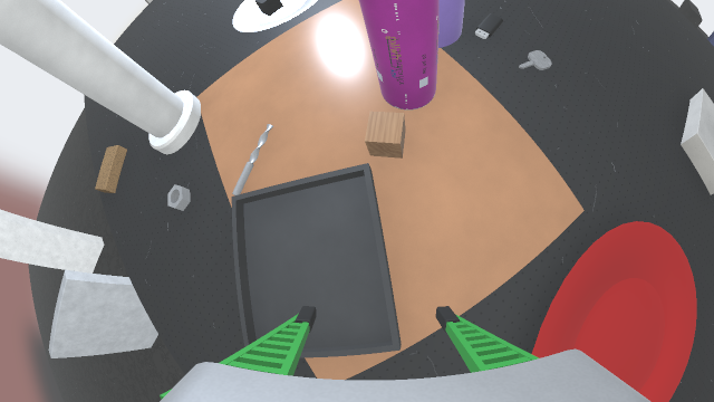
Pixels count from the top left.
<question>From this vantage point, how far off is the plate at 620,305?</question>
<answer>Around 0.149 metres</answer>
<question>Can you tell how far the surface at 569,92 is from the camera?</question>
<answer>Around 0.212 metres</answer>
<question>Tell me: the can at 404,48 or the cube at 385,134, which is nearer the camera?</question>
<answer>The can</answer>
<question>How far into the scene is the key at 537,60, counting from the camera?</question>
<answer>Around 0.224 metres</answer>
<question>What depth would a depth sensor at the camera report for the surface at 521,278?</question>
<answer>Around 0.185 metres</answer>
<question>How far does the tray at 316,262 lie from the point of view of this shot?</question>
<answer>Around 0.219 metres</answer>
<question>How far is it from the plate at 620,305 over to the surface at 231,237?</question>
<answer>Around 0.376 metres</answer>
